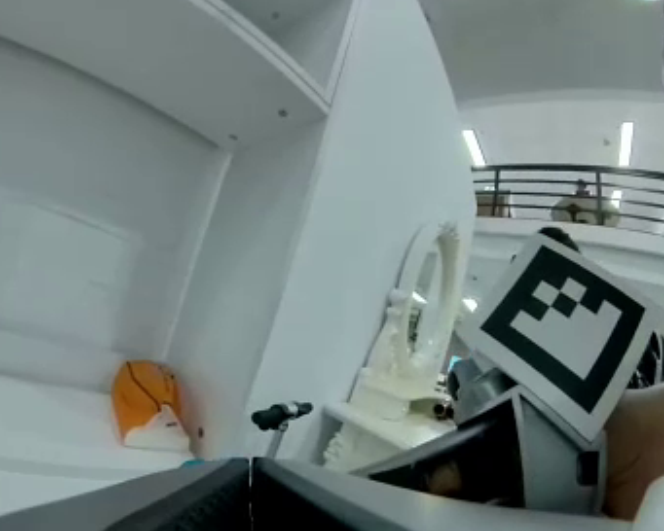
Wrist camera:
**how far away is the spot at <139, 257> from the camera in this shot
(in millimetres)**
469 millimetres

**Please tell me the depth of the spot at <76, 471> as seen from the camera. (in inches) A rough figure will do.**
8 inches

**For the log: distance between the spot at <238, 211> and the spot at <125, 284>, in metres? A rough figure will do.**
0.25 metres

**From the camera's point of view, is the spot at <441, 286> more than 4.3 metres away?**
nope

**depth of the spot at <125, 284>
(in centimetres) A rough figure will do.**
45 centimetres

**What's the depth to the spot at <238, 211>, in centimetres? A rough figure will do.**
51 centimetres

